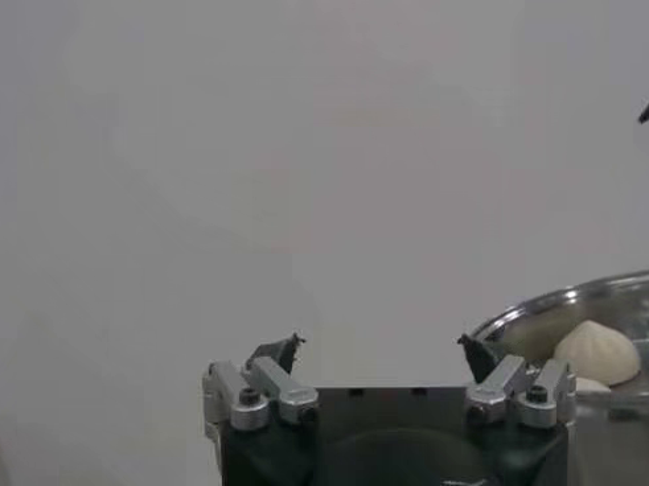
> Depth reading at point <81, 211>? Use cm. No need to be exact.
63 centimetres
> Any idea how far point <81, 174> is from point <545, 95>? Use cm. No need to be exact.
67 centimetres
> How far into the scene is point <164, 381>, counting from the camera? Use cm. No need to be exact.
64 centimetres
